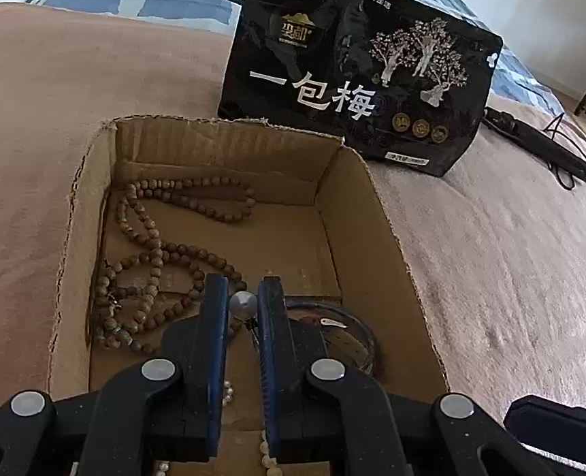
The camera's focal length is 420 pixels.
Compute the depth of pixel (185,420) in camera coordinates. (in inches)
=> About 2.8 in.
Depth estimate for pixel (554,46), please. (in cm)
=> I'd say 165.4 cm.
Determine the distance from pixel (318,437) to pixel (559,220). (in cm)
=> About 48.6 cm apart.
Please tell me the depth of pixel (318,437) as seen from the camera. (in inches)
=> 2.8 in or so.
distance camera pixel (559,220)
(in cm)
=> Approximately 43.5 cm.
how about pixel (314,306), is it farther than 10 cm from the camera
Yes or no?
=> yes
